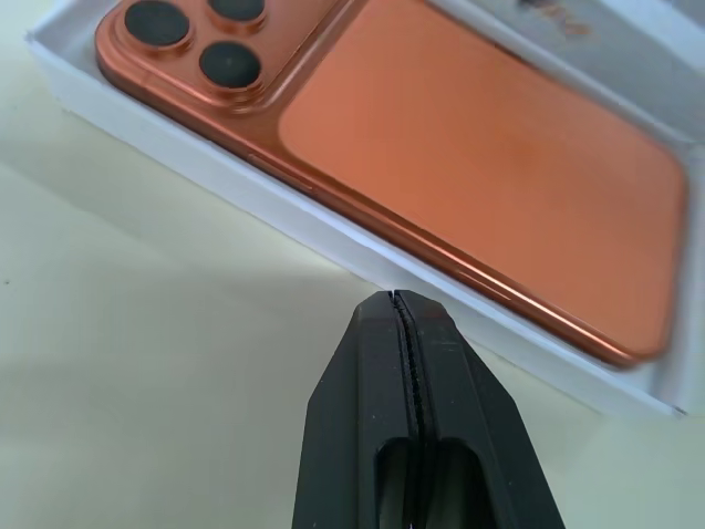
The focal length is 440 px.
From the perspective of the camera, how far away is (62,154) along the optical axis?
0.11m

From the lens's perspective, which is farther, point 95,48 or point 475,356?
point 95,48

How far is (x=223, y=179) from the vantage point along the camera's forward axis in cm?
10.7

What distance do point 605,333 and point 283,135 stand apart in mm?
90

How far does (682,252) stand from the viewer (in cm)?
12.9

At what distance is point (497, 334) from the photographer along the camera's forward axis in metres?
0.11

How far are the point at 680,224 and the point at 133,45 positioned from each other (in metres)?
0.15

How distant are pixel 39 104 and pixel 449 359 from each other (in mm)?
118

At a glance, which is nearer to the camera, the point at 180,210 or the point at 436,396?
the point at 436,396

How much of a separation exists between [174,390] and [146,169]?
56mm

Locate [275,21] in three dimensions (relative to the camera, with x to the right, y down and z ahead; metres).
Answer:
(-0.020, -0.062, 0.109)

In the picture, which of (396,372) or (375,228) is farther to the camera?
(375,228)

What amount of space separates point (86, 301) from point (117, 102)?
0.05 m

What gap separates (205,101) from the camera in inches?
3.89

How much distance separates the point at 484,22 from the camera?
14.8 cm

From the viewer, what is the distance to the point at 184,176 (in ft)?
0.37

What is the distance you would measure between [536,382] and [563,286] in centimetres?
2.9

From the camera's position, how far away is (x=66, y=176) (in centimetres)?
10.8

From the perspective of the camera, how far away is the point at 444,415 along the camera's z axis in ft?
0.19

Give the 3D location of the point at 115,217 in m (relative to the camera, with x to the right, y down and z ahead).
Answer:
(-0.059, -0.012, 0.107)

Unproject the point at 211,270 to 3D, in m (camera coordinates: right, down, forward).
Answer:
(-0.035, 0.002, 0.108)
